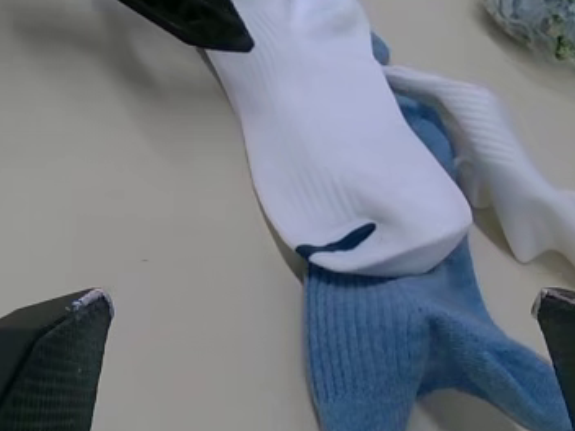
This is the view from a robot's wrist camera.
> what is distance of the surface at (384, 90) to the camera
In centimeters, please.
The surface at (384, 90) sits about 31.5 centimetres away.
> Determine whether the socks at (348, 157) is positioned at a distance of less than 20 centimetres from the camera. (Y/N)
N
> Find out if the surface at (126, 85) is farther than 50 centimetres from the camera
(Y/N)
N
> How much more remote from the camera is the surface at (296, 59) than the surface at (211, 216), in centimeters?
Roughly 6.9 centimetres farther from the camera.
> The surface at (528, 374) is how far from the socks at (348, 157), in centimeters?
Looks like 12.7 centimetres.
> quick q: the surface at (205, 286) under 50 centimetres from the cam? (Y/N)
Y
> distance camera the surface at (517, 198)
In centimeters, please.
Maybe 28.3 centimetres.
